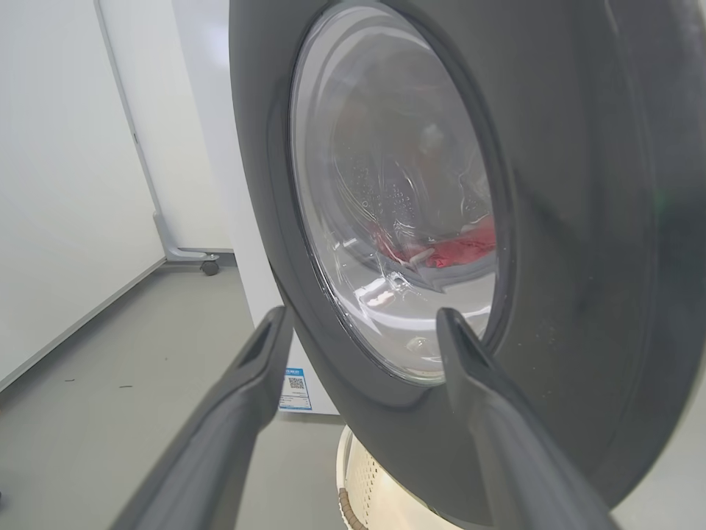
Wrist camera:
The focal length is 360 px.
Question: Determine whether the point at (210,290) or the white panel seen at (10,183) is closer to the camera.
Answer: The white panel seen at (10,183) is nearer the lens.

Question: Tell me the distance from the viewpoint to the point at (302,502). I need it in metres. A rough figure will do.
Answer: Depth: 0.54 metres.

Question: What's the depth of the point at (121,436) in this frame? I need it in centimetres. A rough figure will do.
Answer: It's 70 centimetres away.

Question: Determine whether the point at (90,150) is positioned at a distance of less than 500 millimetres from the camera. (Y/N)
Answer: N

